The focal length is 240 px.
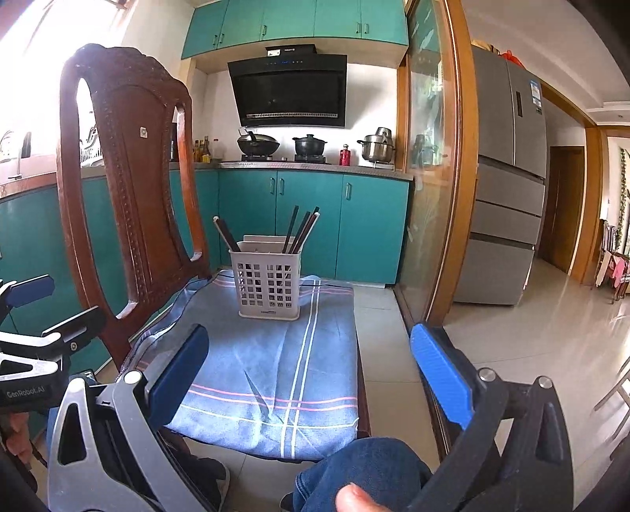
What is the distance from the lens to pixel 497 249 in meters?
1.250

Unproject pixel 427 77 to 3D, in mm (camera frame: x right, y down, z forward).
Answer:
(690, -1068, 1032)

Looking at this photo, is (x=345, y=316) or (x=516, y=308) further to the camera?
(x=516, y=308)

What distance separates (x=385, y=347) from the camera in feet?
3.579

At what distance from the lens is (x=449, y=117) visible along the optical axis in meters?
0.798

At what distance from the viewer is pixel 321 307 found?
21.25 inches

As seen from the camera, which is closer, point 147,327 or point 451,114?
point 147,327

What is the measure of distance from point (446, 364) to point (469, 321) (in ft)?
5.056

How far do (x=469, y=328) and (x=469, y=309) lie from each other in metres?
0.255

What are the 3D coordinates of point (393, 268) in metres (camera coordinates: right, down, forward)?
(0.555, 0.079, 1.589)

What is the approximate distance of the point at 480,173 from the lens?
3.781 ft

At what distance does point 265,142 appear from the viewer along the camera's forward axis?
157.4 centimetres

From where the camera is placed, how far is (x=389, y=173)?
1.394 meters

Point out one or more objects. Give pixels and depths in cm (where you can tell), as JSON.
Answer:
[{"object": "pale grey slotted utensil holder", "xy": [268, 284], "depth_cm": 48.6}, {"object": "glass sliding door", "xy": [429, 177]}, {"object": "blue striped cloth", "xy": [272, 370], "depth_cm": 35.9}]

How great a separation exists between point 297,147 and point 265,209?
524mm

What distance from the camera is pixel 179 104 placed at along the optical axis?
0.477 meters

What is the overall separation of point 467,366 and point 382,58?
2.184 m

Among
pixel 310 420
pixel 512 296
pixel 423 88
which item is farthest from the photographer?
pixel 512 296
